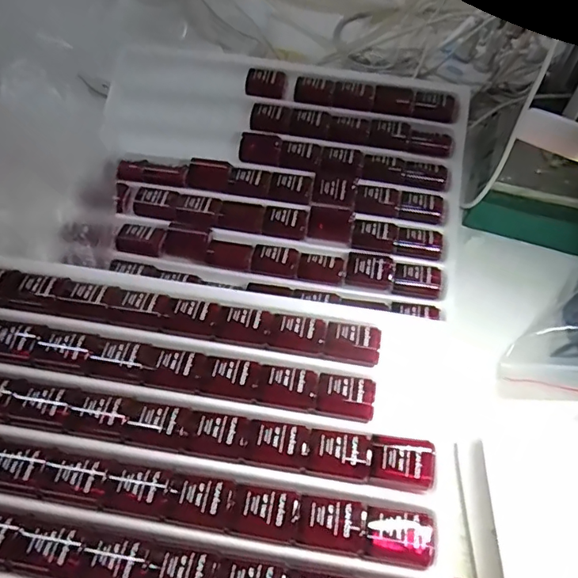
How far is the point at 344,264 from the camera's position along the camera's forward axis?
1.513 ft

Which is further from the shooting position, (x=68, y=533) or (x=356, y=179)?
(x=356, y=179)

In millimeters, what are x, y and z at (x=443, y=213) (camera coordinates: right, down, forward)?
(151, -74, 493)

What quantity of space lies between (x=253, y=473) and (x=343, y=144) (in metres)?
0.345

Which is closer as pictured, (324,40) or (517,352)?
(517,352)

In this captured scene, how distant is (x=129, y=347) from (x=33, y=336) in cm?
7.4

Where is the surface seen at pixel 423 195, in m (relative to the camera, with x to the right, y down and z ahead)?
(0.131, -0.091, 0.492)

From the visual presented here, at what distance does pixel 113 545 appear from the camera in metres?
0.304

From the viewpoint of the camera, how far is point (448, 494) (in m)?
0.326

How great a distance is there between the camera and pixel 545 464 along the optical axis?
0.328 metres

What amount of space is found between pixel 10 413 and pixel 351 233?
1.035ft

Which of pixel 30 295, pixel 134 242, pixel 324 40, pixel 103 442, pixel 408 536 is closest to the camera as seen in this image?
pixel 408 536

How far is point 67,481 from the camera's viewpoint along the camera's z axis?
1.058 feet

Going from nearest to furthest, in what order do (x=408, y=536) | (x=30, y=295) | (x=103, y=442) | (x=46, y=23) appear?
1. (x=408, y=536)
2. (x=103, y=442)
3. (x=30, y=295)
4. (x=46, y=23)

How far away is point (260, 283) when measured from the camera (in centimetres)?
45.4

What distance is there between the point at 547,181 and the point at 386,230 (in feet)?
0.508

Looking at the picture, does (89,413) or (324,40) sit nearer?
(89,413)

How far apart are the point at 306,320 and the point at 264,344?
36 millimetres

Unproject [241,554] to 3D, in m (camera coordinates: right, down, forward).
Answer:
(-0.029, 0.158, 0.302)

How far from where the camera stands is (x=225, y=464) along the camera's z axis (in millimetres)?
330

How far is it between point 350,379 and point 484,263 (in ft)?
0.665

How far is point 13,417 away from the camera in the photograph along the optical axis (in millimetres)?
343

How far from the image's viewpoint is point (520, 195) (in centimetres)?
46.4
